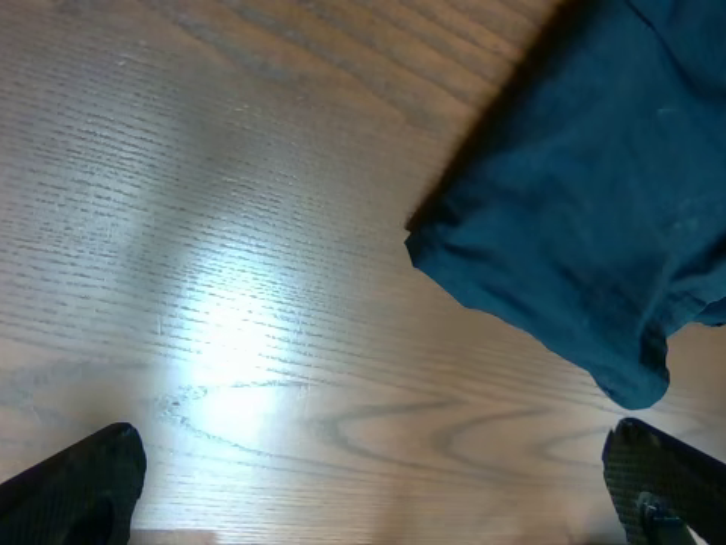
If we only count the gripper's forward direction, how far is the garment seen at (x=645, y=197) from the fingertips, in cm?
I'd say 22.3 cm.
What side-to-side motion aligns the claw with the garment seen at (x=645, y=197), in cm?
Close to 16.7 cm right.
